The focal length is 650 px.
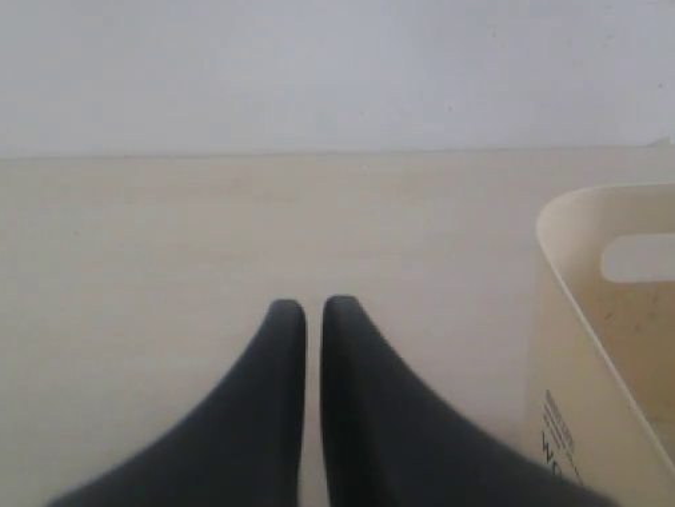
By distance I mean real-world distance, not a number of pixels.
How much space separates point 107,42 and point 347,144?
0.848ft

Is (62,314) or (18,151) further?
(18,151)

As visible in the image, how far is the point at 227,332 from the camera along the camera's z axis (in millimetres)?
444

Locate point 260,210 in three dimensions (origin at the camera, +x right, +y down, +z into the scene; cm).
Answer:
(-6.9, -3.9, 58.8)

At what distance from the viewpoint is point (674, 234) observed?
303 mm

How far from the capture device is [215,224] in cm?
56.6

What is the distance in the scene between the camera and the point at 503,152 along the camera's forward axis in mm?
688

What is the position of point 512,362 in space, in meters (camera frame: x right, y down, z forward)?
(0.109, 0.067, 0.423)

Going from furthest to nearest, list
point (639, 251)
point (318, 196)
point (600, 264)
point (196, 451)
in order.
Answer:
1. point (318, 196)
2. point (639, 251)
3. point (600, 264)
4. point (196, 451)

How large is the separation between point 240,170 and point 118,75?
6.00 inches

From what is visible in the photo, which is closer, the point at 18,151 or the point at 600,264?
the point at 600,264

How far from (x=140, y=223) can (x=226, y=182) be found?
10.0 cm

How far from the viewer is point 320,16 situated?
60.7 centimetres

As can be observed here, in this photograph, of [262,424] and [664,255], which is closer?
[262,424]

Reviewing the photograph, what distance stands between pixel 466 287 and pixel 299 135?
0.900ft

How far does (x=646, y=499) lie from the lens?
0.203 m

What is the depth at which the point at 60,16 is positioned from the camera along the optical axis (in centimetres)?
59.8

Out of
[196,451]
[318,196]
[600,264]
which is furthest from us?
[318,196]

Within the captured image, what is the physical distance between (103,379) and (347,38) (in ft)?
1.265

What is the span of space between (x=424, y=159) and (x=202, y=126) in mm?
233

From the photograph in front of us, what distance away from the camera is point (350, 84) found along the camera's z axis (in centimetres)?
64.6

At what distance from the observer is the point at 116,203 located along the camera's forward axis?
1.966 feet

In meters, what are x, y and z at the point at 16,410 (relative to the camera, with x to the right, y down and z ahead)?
(-0.188, 0.091, 0.391)
